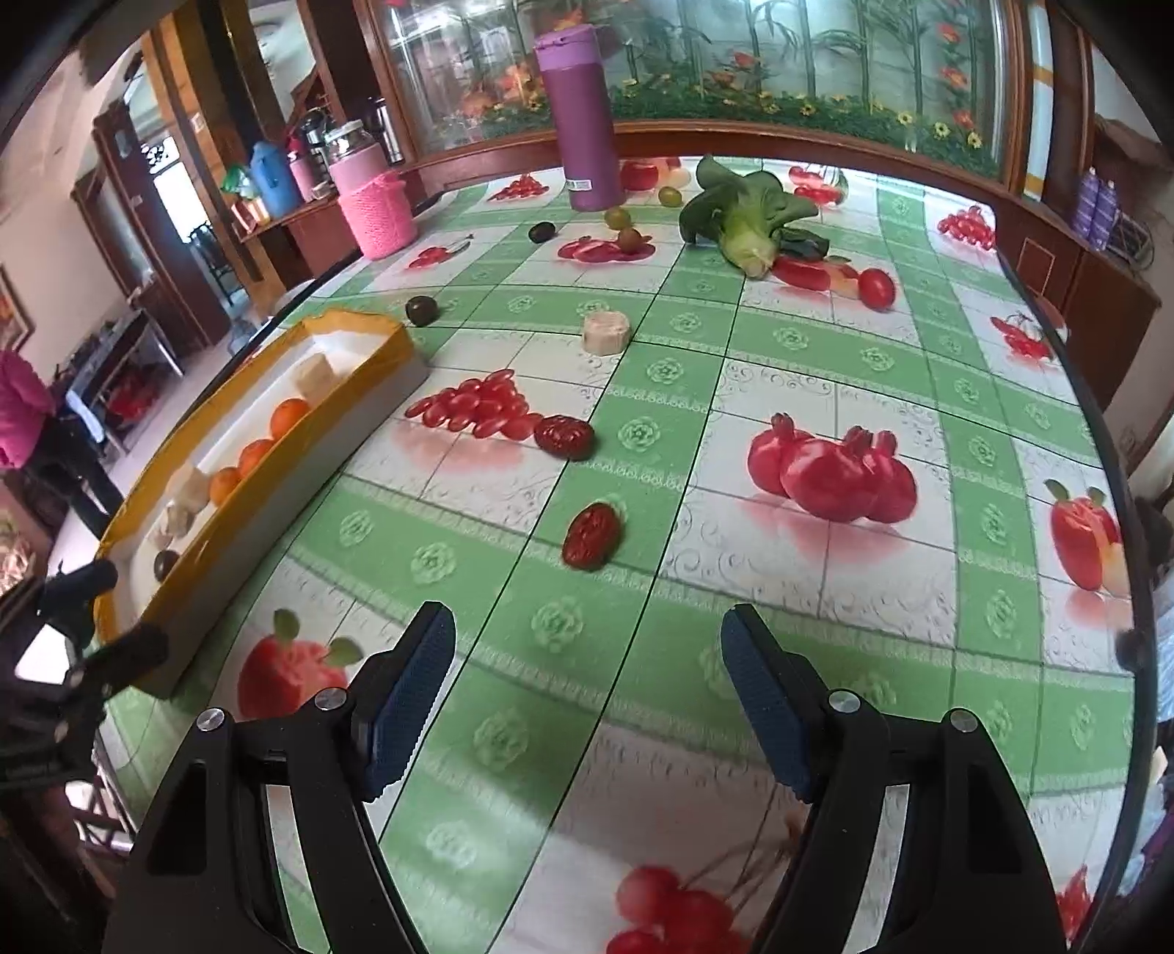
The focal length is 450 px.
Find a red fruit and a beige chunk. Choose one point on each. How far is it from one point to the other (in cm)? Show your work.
Red fruit: pixel (894, 505), depth ~ 17.3 cm
Beige chunk: pixel (605, 329), depth ~ 25.6 cm
Gap in the image plane ~ 16.6 cm
Depth gap = 25.6 - 17.3 = 8.3 cm
Total distance = sqrt(gap in the image plane**2 + depth gap**2) = sqrt(16.6**2 + 8.3**2) = 18.6 cm
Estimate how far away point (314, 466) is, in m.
0.227
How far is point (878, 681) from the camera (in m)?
0.132
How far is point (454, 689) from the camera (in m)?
0.161
